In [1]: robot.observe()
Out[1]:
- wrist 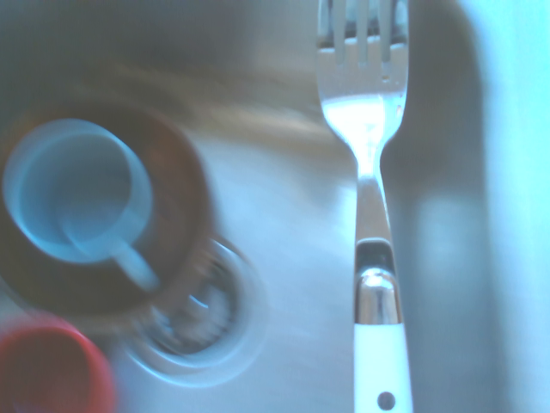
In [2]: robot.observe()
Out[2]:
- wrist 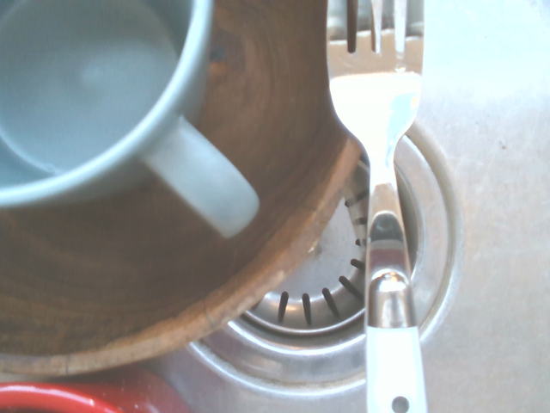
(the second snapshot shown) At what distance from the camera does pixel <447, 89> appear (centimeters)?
21.1
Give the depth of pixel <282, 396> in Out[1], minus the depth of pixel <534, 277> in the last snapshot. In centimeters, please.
21.9
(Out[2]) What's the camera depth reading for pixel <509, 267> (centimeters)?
20.9
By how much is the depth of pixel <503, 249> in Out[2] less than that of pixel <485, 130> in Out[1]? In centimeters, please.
25.4
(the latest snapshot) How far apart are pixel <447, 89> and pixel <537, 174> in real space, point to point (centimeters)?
4.9
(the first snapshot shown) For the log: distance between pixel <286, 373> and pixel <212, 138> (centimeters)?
21.9
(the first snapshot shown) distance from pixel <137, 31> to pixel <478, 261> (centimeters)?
37.5
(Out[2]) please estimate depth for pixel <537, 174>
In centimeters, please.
21.0
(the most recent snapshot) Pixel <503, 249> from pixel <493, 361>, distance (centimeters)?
4.4
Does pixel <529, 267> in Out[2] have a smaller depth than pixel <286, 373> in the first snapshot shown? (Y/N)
Y
